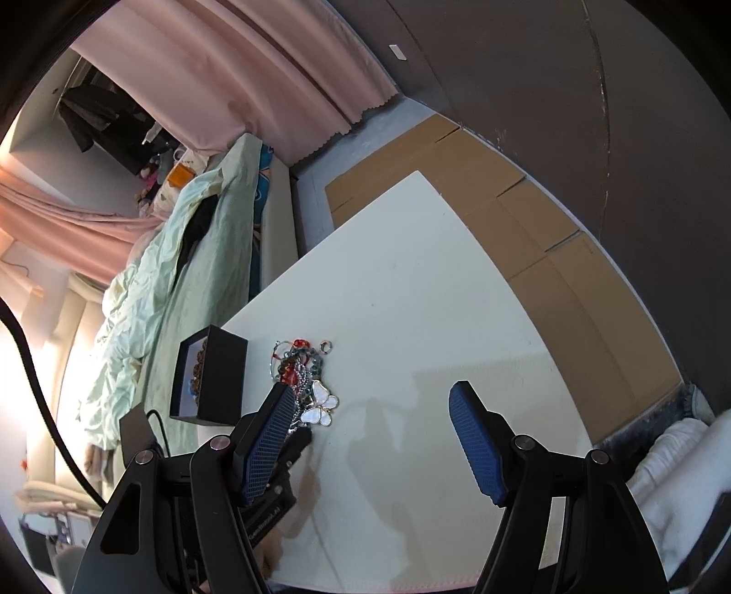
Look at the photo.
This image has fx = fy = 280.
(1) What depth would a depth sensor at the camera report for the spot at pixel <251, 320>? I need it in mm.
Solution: around 351 millimeters
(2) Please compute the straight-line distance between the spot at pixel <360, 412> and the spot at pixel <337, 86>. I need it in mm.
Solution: around 1559 millimeters
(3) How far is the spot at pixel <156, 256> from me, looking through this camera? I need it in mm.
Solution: around 983 millimeters
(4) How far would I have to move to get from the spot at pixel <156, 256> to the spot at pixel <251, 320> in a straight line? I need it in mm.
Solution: around 1056 millimeters
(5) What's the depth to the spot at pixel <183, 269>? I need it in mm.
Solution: around 676 millimeters
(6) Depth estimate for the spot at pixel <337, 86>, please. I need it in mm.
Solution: around 1105 millimeters
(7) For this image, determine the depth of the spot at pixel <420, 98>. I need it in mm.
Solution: around 1081 millimeters
